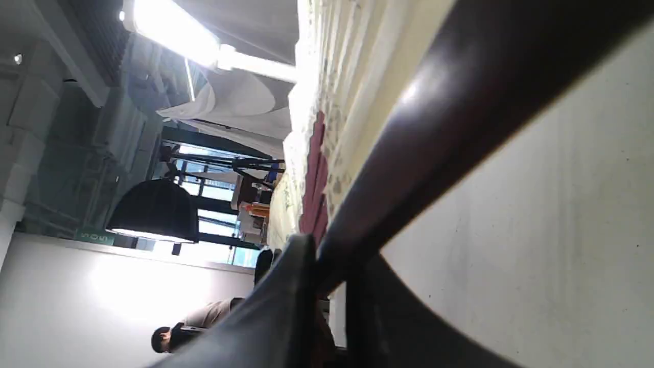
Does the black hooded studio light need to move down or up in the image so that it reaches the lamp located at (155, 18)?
up
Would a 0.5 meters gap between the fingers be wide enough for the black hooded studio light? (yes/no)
No
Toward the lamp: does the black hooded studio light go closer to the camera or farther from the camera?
closer
